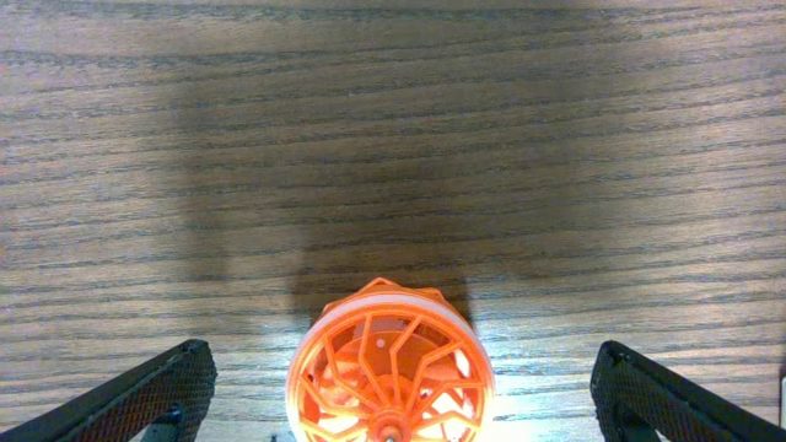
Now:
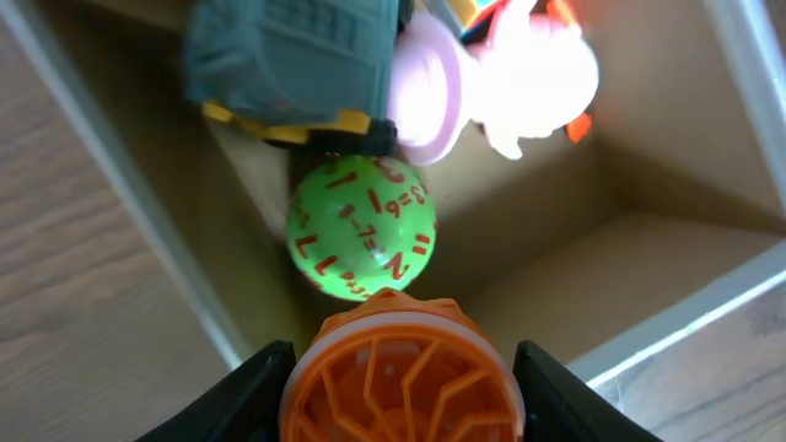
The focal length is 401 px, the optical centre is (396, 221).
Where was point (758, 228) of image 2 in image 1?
out of view
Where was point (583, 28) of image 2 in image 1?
out of view
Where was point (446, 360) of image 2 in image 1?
moved
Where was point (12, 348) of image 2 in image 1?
out of view
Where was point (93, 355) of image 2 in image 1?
out of view
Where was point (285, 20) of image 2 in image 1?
out of view
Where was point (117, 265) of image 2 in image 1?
out of view
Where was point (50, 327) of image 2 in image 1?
out of view
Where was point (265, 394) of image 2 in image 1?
on the gripper
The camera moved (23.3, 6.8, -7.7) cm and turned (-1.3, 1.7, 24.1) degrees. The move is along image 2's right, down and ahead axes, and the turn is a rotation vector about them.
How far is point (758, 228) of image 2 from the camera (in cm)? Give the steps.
Match in image 1: out of view, so can't triangulate
Depth ≈ 14.1 cm
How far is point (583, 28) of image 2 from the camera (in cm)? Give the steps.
Match in image 1: out of view, so can't triangulate
Depth ≈ 17.9 cm
